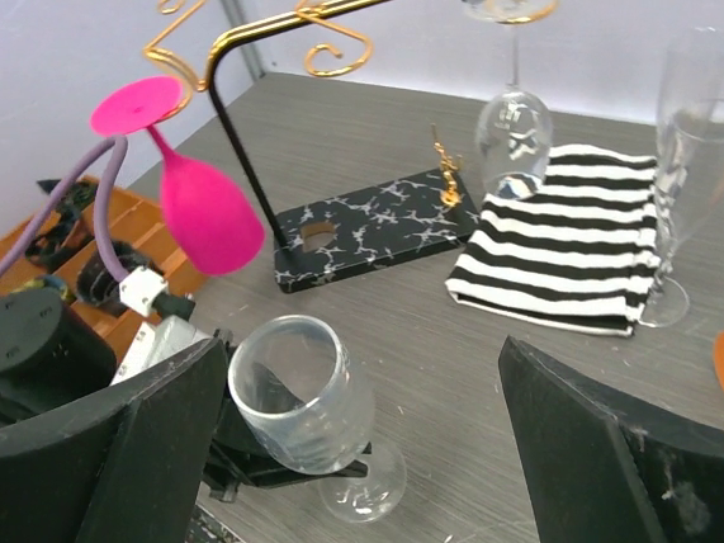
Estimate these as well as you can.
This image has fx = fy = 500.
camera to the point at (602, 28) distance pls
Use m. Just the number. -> 0.660
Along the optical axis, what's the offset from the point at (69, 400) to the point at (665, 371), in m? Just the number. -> 0.166
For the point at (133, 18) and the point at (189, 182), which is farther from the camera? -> point at (133, 18)
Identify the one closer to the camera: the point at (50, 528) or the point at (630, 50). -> point at (50, 528)
